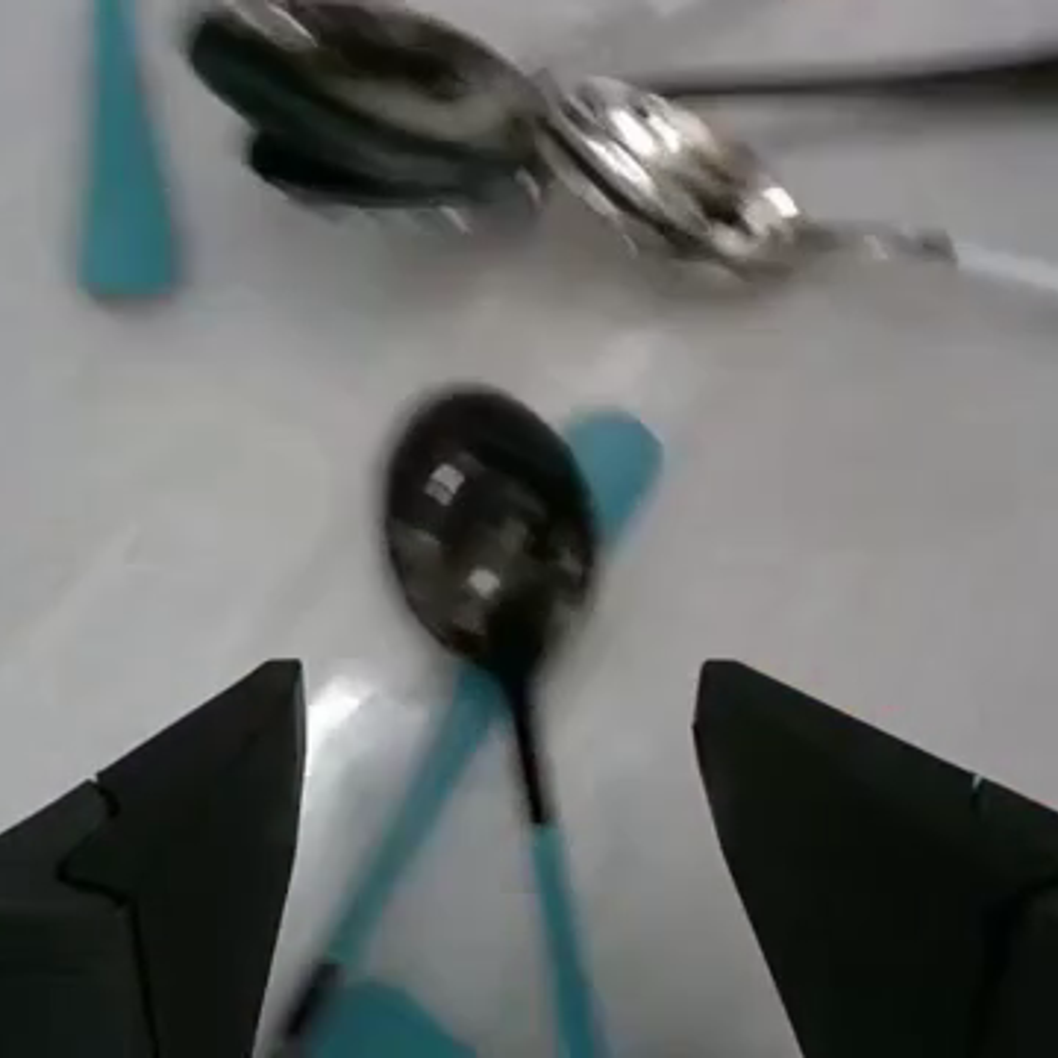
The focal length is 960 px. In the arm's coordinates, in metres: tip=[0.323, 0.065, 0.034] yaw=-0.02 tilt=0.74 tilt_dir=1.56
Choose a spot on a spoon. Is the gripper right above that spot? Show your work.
Spoon: at (677, 180)
Going straight down, the gripper lands at: (488, 750)
Error right in the picture ≈ 0.032 m
Error up in the picture ≈ 0.088 m
Picture right, in the arm's axes = (cos(yaw), sin(yaw)) = (cos(-0.02), sin(-0.02)) = (1.000, -0.020)
Picture up, in the arm's axes = (-sin(yaw), cos(yaw)) = (0.020, 1.000)
Move = error right × picture right + error up × picture up = 0.032 × (1.000, -0.020) + 0.088 × (0.020, 1.000) = (0.034, 0.087) m
New position = tip + move = (0.323, 0.065) + (0.034, 0.087) = (0.357, 0.152) m
Distance to move = √(0.034² + 0.087²) = 0.093 m
Lined up (within 0.02 m)? 0.093 ≥ 0.02, so no
